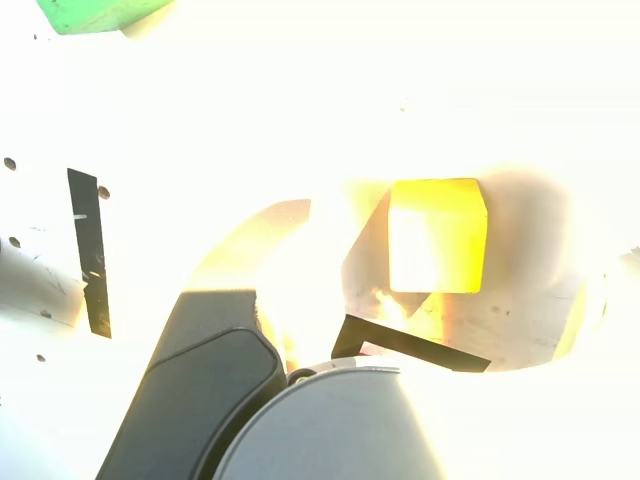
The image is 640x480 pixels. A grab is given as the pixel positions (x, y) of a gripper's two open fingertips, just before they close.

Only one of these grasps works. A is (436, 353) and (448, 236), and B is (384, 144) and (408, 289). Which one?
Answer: B

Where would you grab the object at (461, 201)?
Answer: [[369, 223], [500, 224]]

